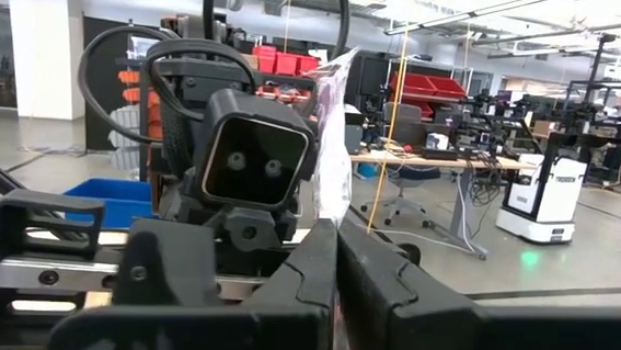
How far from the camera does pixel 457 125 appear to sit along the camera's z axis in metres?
3.227

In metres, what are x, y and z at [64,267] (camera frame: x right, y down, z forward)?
(-0.094, 0.035, 0.130)

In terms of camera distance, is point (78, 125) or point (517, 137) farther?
point (78, 125)

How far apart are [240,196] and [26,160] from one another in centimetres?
440.9

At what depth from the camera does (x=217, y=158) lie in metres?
0.163

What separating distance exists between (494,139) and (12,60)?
584.6 cm

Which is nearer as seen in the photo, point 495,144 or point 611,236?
point 495,144

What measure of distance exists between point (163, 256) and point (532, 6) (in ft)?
20.644

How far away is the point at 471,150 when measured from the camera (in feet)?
9.276

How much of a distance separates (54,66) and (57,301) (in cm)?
575.9

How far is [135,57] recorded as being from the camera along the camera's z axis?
7.604 feet

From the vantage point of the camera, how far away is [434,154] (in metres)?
2.609

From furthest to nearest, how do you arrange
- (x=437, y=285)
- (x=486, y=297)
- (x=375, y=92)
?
(x=375, y=92) > (x=486, y=297) > (x=437, y=285)

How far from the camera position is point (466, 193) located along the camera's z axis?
9.695 feet

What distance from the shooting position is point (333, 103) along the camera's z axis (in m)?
0.125

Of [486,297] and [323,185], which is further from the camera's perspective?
[486,297]

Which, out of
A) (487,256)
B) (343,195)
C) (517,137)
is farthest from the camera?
(517,137)

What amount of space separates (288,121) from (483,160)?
2840 mm

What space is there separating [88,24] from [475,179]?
4396mm

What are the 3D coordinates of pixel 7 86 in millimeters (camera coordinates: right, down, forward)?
(-4087, -1195, 4549)

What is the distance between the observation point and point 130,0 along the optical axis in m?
4.763

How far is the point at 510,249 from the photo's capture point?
9.974 feet

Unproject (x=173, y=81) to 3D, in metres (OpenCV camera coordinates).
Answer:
(-0.084, -0.057, 0.212)
